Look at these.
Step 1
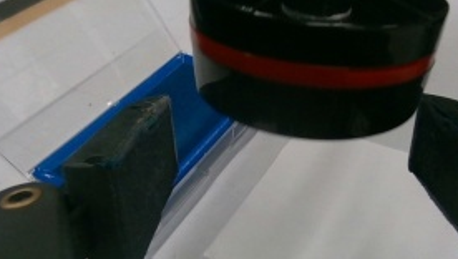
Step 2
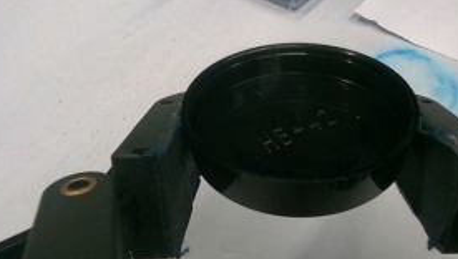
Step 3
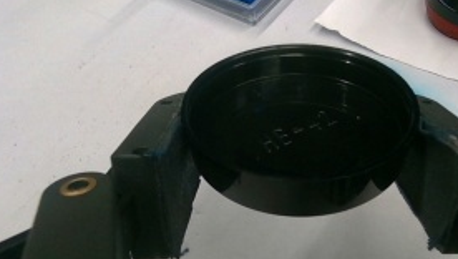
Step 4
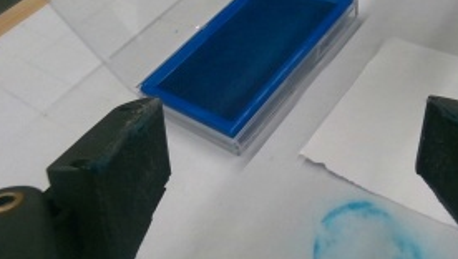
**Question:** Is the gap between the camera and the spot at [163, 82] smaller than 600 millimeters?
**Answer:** yes

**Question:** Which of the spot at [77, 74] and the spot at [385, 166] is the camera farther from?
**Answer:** spot at [77, 74]

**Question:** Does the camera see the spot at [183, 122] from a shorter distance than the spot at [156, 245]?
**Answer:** no

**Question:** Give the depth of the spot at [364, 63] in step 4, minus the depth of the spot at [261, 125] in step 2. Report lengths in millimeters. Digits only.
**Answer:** 124

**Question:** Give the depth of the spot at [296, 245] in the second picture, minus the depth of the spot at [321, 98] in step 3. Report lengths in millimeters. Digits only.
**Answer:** 30

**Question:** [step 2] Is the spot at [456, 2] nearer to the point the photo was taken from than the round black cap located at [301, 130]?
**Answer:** no

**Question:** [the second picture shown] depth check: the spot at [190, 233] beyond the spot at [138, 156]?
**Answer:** yes

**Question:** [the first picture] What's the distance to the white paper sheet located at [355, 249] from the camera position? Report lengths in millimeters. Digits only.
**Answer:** 162

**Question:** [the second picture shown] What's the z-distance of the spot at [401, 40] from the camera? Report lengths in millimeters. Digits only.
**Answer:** 192

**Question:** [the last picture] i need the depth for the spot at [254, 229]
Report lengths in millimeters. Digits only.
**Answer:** 173

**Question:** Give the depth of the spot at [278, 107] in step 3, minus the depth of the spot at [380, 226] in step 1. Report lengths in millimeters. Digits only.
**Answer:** -59

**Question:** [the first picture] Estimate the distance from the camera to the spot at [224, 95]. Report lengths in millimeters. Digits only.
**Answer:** 82

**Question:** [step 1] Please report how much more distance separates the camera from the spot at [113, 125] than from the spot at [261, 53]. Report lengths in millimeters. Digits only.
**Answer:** 20

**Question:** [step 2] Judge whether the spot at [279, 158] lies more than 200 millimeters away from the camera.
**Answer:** no

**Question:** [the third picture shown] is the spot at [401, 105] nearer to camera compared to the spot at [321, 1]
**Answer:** yes

